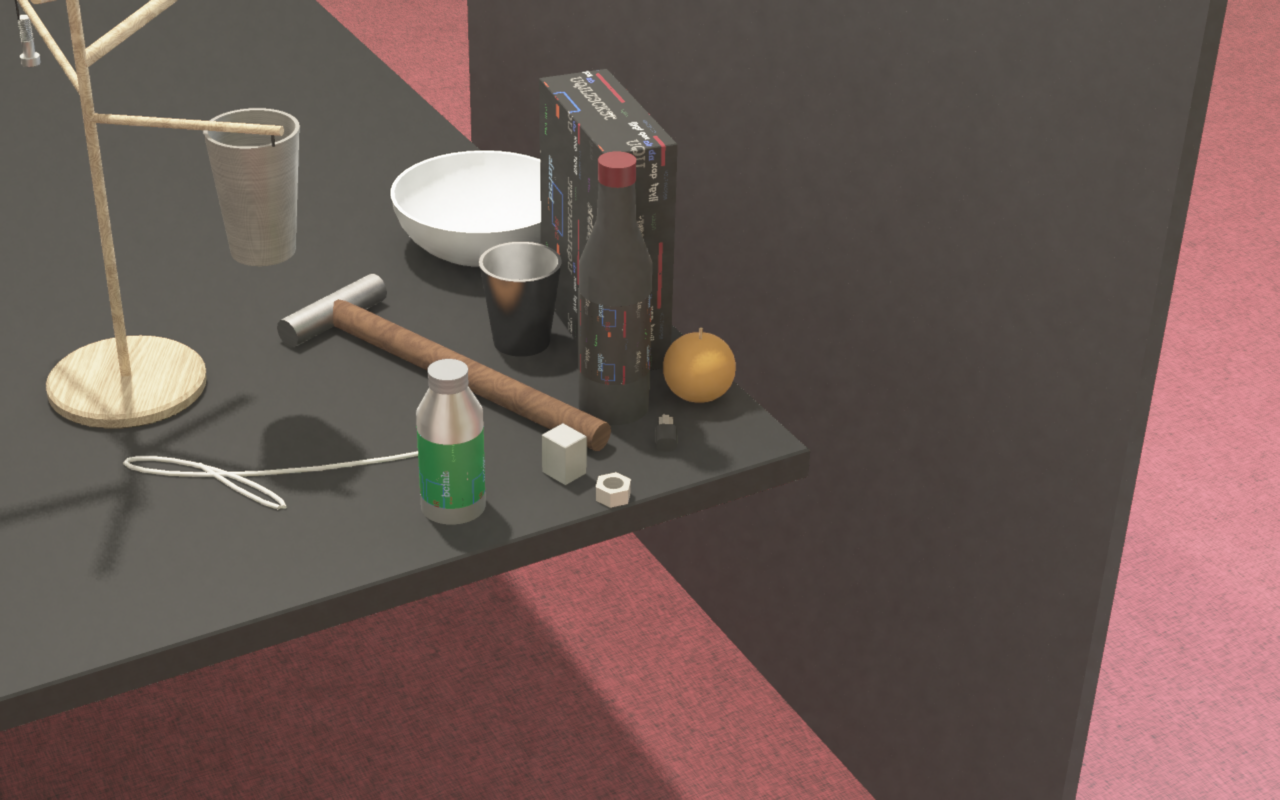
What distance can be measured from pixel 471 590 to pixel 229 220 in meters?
1.275

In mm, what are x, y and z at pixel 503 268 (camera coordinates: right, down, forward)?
(-121, -117, 1747)

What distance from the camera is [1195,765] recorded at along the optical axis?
2486mm

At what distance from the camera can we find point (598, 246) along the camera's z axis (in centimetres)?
157.3

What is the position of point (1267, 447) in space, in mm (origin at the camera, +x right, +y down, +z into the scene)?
(989, 75, 3098)

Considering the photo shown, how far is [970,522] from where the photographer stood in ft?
6.832

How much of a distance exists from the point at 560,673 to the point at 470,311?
3.029 ft

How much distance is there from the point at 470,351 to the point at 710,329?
0.792 m

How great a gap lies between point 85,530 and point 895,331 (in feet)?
3.095

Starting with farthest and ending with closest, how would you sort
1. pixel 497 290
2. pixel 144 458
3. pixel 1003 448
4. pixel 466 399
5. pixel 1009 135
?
1. pixel 1003 448
2. pixel 1009 135
3. pixel 497 290
4. pixel 144 458
5. pixel 466 399

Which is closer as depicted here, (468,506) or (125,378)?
(468,506)

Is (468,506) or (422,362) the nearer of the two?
(468,506)

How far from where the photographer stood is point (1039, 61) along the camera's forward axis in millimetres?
1792

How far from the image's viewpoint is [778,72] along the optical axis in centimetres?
219.6

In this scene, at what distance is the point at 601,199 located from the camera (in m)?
1.558

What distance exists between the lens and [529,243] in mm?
1743

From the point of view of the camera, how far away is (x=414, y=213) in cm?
190.8

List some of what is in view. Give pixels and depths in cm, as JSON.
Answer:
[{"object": "hammer", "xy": [426, 351], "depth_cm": 169.9}]
